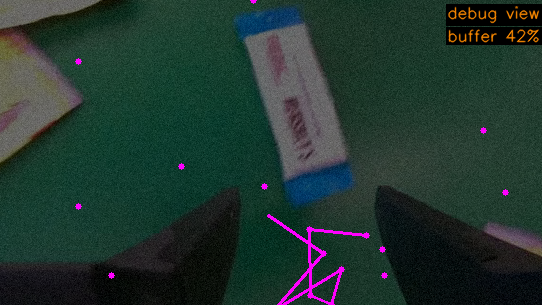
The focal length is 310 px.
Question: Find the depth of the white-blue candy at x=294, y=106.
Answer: I'd say 5.8 inches.

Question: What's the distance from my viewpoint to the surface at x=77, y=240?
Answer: Estimated at 5.5 inches.

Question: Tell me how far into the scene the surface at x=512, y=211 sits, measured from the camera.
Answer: I'd say 6.4 inches.

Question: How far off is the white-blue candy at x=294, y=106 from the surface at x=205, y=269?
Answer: Just about 3.7 inches.

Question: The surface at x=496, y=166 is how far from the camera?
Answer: Approximately 6.5 inches.

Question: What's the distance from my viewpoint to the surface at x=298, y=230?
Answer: The surface at x=298, y=230 sits about 5.9 inches away.

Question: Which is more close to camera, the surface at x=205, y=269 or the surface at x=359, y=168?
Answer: Pretty sure it's the surface at x=205, y=269.

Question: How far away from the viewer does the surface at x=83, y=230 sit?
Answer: The surface at x=83, y=230 sits about 5.5 inches away.

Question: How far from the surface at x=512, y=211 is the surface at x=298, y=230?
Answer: About 4.7 inches apart.

